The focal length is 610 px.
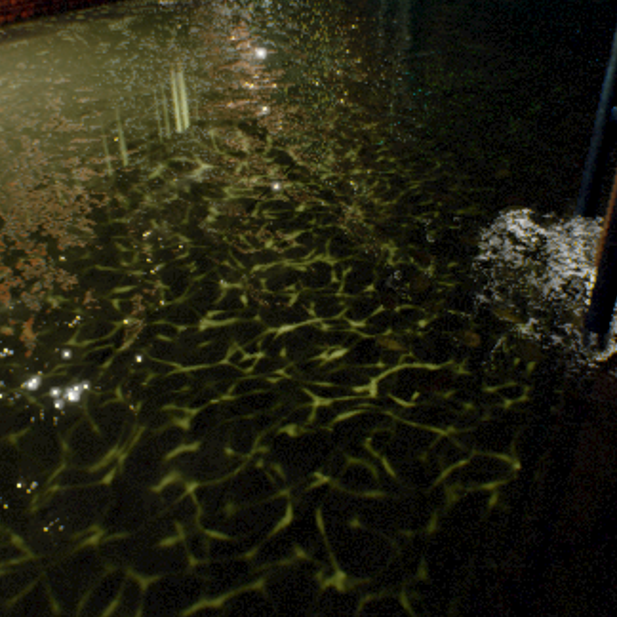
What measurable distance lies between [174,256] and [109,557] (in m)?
5.45

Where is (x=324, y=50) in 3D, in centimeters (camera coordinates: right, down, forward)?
(48, -759, 1711)

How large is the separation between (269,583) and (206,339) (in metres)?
3.89

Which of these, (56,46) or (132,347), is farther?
(56,46)

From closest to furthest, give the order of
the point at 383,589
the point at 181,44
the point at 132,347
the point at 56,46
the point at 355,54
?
1. the point at 383,589
2. the point at 132,347
3. the point at 56,46
4. the point at 181,44
5. the point at 355,54

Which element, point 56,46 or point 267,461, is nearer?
point 267,461

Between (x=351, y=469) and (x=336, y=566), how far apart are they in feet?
3.55

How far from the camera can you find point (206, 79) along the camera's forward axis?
18.5 meters

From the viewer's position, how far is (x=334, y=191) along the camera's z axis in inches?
532

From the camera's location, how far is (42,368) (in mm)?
8278

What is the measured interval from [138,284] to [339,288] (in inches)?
131

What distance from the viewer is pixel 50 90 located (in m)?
9.70

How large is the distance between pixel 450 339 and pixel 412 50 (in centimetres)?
800

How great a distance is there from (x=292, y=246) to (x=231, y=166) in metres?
3.41

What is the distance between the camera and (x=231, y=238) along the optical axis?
450 inches

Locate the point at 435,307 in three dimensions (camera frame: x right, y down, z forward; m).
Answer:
(0.55, -0.02, 2.64)

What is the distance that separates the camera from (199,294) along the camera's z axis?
995cm

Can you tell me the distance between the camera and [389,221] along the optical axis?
12.1 meters

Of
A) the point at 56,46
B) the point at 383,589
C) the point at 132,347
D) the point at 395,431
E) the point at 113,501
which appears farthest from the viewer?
the point at 56,46

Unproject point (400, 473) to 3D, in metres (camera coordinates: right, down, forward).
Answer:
(1.02, 1.78, 6.96)

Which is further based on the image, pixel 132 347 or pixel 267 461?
pixel 132 347

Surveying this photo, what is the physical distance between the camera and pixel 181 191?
12.3 meters

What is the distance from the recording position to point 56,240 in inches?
397
